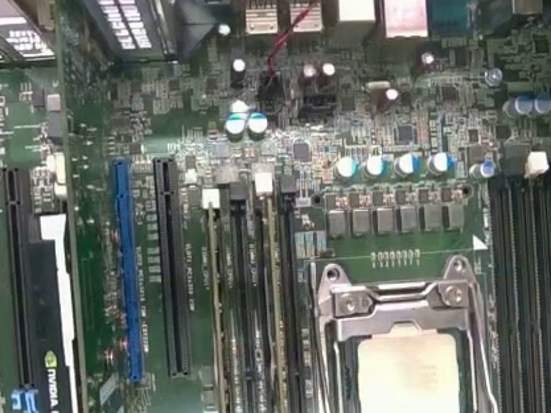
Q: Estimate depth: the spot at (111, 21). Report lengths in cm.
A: 18.6 cm
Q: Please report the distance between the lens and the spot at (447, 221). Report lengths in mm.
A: 228 mm
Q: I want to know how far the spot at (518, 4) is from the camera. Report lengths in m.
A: 0.215 m
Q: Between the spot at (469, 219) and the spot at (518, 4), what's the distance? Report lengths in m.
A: 0.088 m
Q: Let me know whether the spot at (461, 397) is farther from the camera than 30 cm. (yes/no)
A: No
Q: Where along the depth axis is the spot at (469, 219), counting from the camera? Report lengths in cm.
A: 23.2 cm
